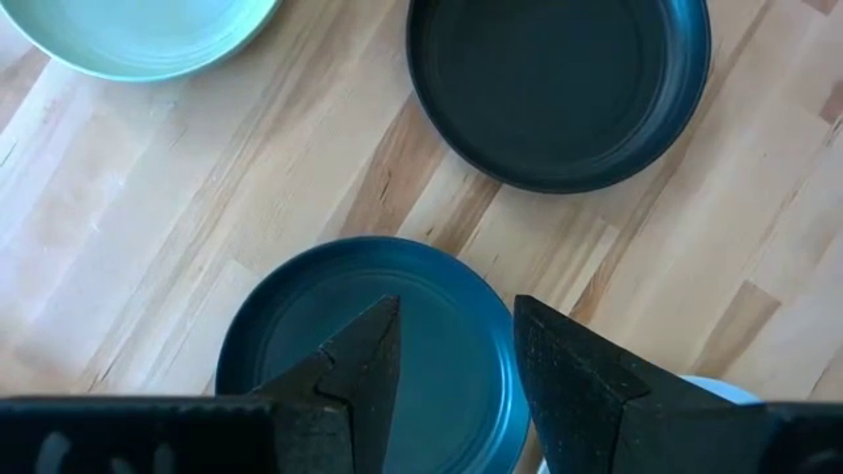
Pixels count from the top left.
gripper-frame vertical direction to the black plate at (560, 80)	up
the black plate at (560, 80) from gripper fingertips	241 millimetres
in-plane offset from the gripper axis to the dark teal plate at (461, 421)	right 14 millimetres / down 156 millimetres
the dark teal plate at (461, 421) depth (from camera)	285 millimetres
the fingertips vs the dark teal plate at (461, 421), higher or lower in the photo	higher
